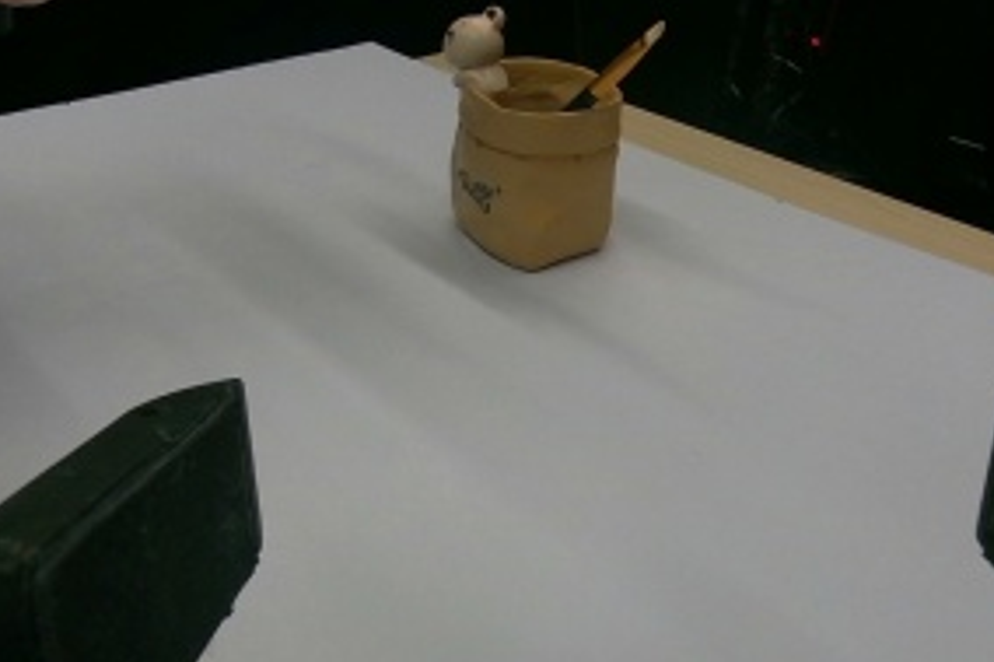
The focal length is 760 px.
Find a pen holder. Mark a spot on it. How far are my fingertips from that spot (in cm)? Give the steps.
Where the fingertips would meet: pixel (611, 418), depth ≈ 11.2 cm
Pen holder: pixel (533, 155), depth ≈ 32.1 cm
Ahead = object depth − fingertip depth = 32.1 − 11.2 = 20.9 cm
Right of the fingertips ≈ -1.6 cm
Down from the fingertips ≈ -9.5 cm
Distance = √(ahead² + right² + down²) = √(20.9² + (-1.6)² + (-9.5)²) = 23.0 cm
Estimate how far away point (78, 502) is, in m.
0.06
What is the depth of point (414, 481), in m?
0.25
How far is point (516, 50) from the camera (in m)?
1.30
